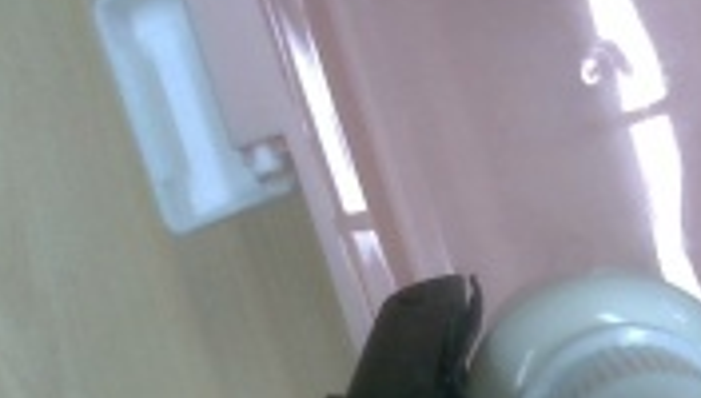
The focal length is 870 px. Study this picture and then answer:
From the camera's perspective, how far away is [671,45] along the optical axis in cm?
26.0

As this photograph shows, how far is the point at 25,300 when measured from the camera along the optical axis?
0.28 m

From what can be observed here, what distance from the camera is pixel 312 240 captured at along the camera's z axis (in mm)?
270

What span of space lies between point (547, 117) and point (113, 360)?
0.495 ft

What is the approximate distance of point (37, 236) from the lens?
0.912 feet

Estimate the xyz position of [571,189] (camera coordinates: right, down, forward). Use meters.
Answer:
(0.068, -0.003, 0.262)

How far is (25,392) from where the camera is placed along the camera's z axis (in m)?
0.28

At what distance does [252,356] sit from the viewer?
0.887 feet

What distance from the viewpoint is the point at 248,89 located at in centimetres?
14.4

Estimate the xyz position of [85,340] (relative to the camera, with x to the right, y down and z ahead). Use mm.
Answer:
(-78, 43, 276)

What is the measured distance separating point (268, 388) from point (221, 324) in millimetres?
24

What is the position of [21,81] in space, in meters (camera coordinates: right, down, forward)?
(-0.094, -0.033, 0.280)

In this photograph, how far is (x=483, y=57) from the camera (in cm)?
26.6

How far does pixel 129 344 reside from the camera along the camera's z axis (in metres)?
0.27
